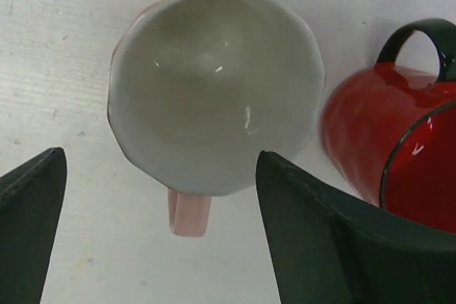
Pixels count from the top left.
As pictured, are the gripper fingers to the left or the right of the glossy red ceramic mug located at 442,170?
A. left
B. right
A.
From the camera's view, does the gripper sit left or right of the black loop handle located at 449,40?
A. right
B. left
B.
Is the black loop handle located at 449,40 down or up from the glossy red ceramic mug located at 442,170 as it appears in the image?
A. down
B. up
B.
